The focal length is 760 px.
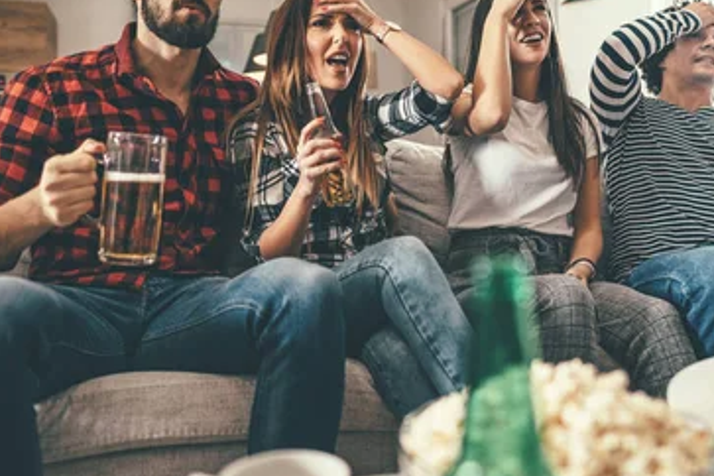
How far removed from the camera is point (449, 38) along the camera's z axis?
6317 mm

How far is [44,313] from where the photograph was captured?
1211 millimetres

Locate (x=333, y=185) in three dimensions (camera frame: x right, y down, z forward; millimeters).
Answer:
(-43, -101, 1481)

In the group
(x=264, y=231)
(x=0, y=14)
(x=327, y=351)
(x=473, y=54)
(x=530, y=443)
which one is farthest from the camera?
(x=0, y=14)

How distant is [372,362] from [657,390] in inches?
21.7

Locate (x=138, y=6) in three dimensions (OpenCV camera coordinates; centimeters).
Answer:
(-47, -50, 170)

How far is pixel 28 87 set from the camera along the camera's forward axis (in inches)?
61.0

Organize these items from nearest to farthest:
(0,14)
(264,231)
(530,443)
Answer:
(530,443)
(264,231)
(0,14)

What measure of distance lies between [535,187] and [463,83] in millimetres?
306

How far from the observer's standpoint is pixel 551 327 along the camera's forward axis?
4.67ft

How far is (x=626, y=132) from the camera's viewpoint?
191 cm

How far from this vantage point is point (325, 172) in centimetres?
137

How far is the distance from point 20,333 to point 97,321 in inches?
7.5

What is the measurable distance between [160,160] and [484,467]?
836 millimetres

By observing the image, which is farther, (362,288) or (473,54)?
(473,54)

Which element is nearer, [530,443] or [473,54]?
[530,443]

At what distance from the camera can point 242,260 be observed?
1.76m

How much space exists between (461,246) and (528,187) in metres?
0.21

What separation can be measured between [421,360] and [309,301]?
0.78 ft

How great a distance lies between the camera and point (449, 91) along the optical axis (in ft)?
5.58

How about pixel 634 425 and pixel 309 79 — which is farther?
pixel 309 79

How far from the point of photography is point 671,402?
0.80 metres

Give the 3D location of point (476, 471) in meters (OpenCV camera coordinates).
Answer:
(0.07, 0.14, 0.45)
